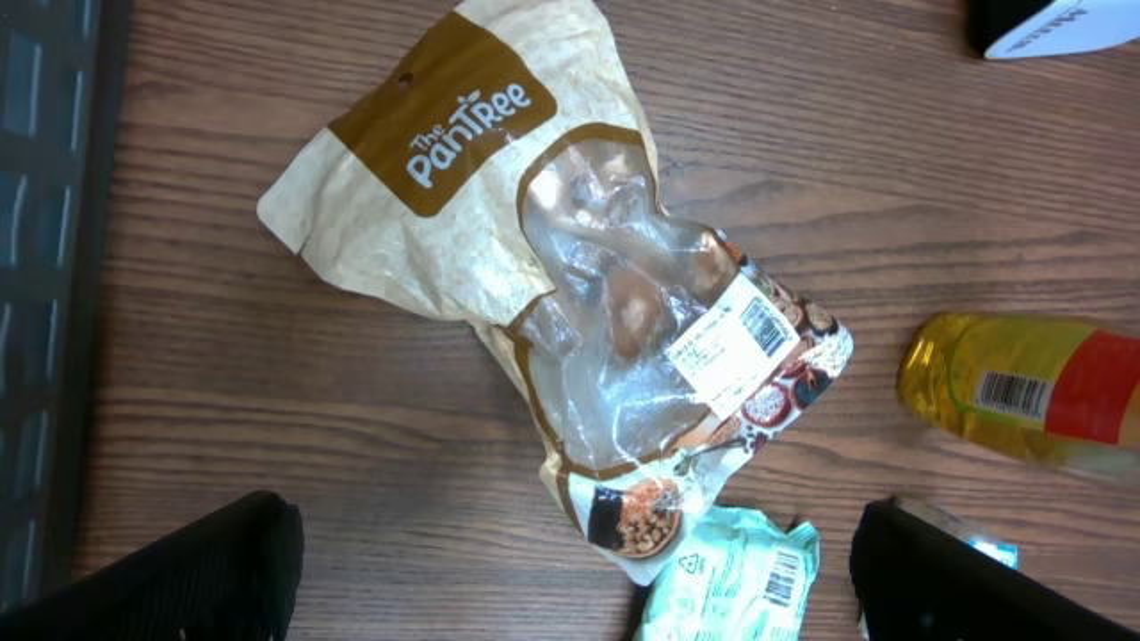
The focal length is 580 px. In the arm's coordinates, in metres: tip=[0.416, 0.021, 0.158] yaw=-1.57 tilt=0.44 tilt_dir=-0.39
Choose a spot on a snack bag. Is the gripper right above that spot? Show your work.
Snack bag: pixel (465, 205)
Spot straight below the gripper: (504, 378)
Gap right in the image ~ -0.017 m
Gap up in the image ~ 0.068 m
Image right, in the arm's axes = (cos(yaw), sin(yaw)) = (cos(-1.57), sin(-1.57)) = (0.001, -1.000)
Image up, in the arm's axes = (-sin(yaw), cos(yaw)) = (1.000, 0.001)
Move = gap right * image right + gap up * image up = -0.017 * (0.001, -1.000) + 0.068 * (1.000, 0.001) = (0.068, 0.017) m
New position = tip + move = (0.416, 0.021) + (0.068, 0.017) = (0.484, 0.038) m
Length of the move = sqrt(0.068**2 + 0.017**2) = 0.070 m
Lined up (within 0.02 m)? 0.070 >= 0.02, so no
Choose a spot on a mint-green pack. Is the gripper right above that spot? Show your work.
Mint-green pack: pixel (738, 576)
Spot straight below the gripper: (504, 378)
Gap right in the image ~ 0.103 m
Gap up in the image ~ -0.089 m
Image right, in the arm's axes = (cos(yaw), sin(yaw)) = (cos(-1.57), sin(-1.57)) = (0.001, -1.000)
Image up, in the arm's axes = (-sin(yaw), cos(yaw)) = (1.000, 0.001)
Move = gap right * image right + gap up * image up = 0.103 * (0.001, -1.000) + (-0.089) * (1.000, 0.001) = (-0.089, -0.103) m
New position = tip + move = (0.416, 0.021) + (-0.089, -0.103) = (0.327, -0.082) m
Length of the move = sqrt((-0.089)**2 + (-0.103)**2) = 0.136 m
Lined up (within 0.02 m)? 0.136 >= 0.02, so no
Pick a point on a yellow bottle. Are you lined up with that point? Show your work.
Yellow bottle: pixel (1023, 381)
Spot straight below the gripper: (504, 378)
Gap right in the image ~ 0.201 m
Gap up in the image ~ 0.004 m
Image right, in the arm's axes = (cos(yaw), sin(yaw)) = (cos(-1.57), sin(-1.57)) = (0.001, -1.000)
Image up, in the arm's axes = (-sin(yaw), cos(yaw)) = (1.000, 0.001)
Move = gap right * image right + gap up * image up = 0.201 * (0.001, -1.000) + 0.004 * (1.000, 0.001) = (0.004, -0.201) m
New position = tip + move = (0.416, 0.021) + (0.004, -0.201) = (0.420, -0.180) m
Length of the move = sqrt(0.004**2 + (-0.201)**2) = 0.201 m
Lined up (within 0.02 m)? 0.201 >= 0.02, so no
